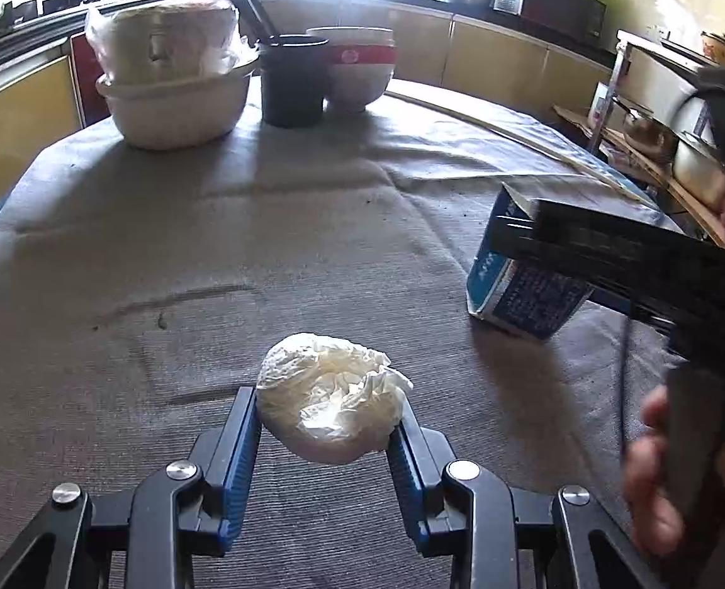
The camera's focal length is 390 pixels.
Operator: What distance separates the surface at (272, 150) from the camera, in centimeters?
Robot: 36.1 cm
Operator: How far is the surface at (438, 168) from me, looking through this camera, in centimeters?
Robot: 37.7 cm
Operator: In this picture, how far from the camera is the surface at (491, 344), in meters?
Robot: 0.225 m
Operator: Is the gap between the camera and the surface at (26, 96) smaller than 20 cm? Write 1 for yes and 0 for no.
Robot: 0
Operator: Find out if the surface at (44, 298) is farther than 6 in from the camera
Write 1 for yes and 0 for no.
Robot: 1
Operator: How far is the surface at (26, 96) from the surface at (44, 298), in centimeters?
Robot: 41.4 cm
